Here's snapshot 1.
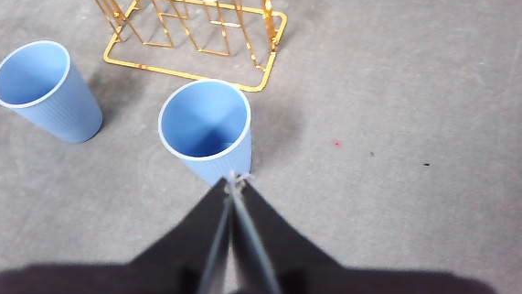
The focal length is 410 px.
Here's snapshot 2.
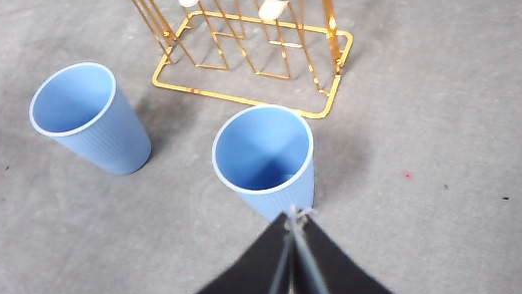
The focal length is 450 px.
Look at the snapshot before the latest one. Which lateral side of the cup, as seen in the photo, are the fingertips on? Right
